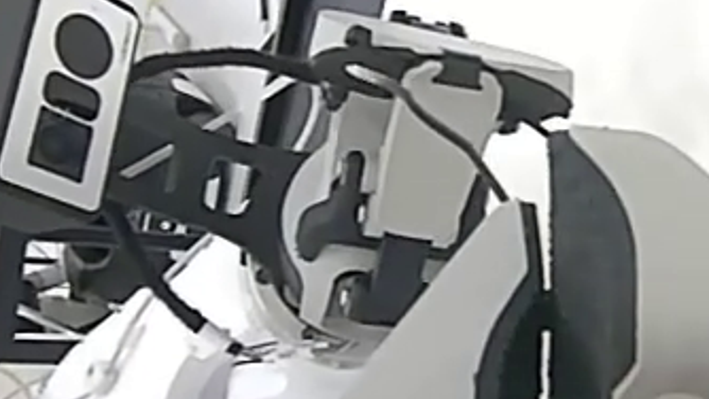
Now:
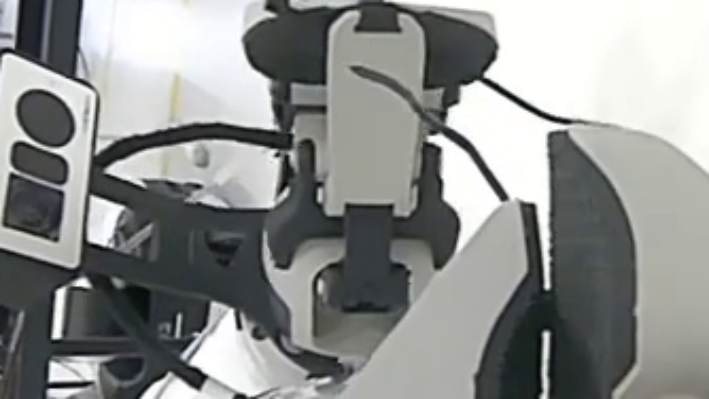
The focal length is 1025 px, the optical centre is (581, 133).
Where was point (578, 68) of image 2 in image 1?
[610, 18]
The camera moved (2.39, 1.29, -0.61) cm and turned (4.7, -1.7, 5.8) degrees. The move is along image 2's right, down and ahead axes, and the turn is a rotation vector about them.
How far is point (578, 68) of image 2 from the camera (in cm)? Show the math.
Match in image 1: (610, 18)
Lens distortion: small
Corrected for the turn = (610, 18) rotated by (-4.7, 1.7, -5.8) degrees = (633, 98)
Parallax in x = 633 - 578 = 55 px
Pixels from centre = 633 - 581 = 52 px
Depth = (focal length * move right - pixels from centre * move ahead) / parallax = (1025 * 2.39 - 52 * (-0.61)) / 55 = (2449.75 - (-31.72)) / 55 = 2481.47 / 55 = 45.1 cm
